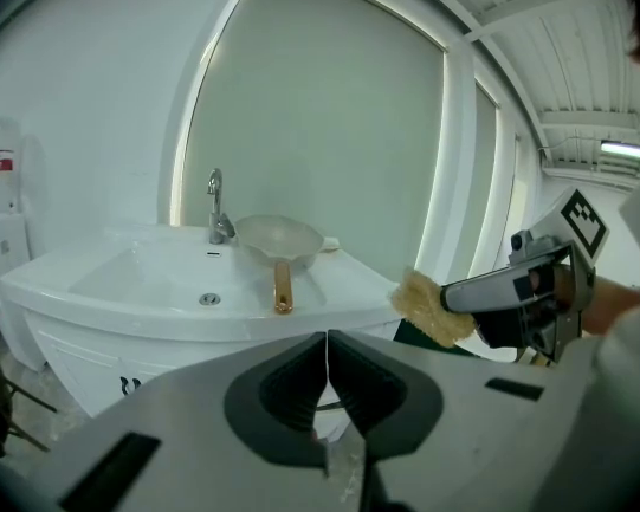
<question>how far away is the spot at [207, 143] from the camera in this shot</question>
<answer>Around 24.5 in</answer>
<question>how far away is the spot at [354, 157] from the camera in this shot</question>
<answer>Around 33.5 in</answer>
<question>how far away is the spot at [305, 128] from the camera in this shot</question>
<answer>Around 28.7 in</answer>
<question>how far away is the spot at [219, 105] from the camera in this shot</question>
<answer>Around 22.7 in</answer>
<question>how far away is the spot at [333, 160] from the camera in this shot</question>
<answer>Around 32.3 in</answer>
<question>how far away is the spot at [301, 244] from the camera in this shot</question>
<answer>Around 26.2 in</answer>
